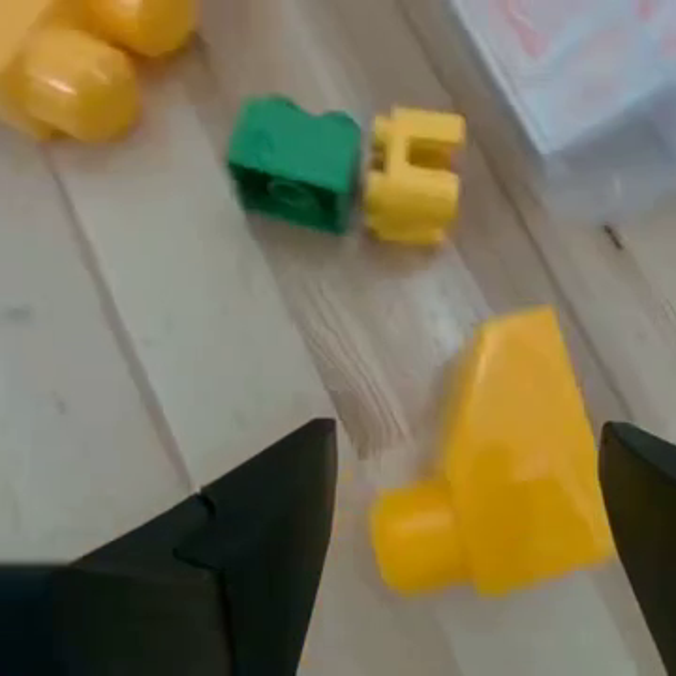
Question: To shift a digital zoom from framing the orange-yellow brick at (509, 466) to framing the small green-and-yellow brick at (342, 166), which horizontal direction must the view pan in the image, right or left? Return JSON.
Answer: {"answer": "left"}

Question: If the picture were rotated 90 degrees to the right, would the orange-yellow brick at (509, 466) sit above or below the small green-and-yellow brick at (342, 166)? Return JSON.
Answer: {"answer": "below"}

